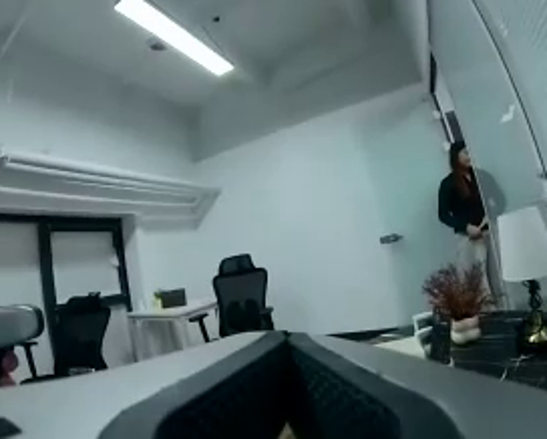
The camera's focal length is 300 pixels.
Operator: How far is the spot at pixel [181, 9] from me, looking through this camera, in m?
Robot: 2.316 m.
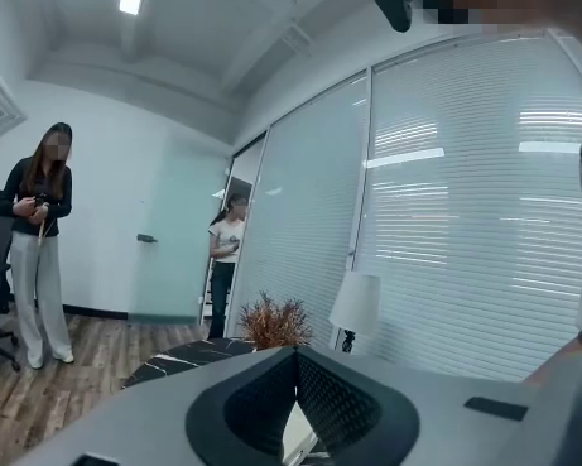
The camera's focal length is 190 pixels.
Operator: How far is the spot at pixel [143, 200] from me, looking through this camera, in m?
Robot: 1.892 m.
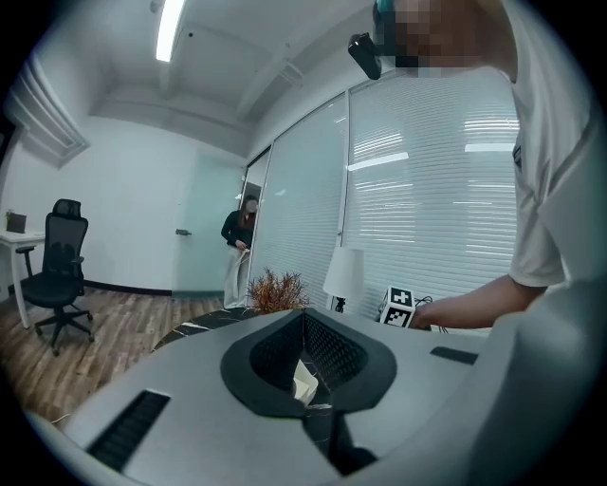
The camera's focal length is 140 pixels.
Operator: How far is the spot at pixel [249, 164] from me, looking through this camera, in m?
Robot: 2.285 m.
